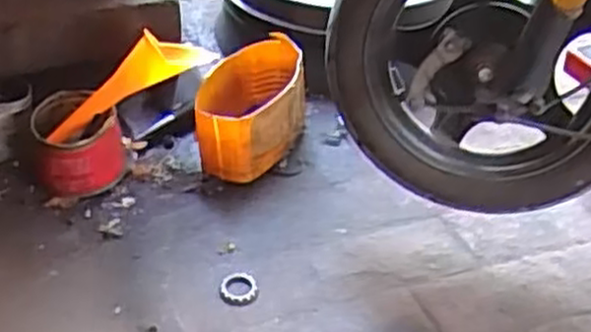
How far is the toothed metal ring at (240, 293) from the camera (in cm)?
88.2
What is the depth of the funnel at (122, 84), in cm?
105.0
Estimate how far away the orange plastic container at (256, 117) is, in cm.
110.6
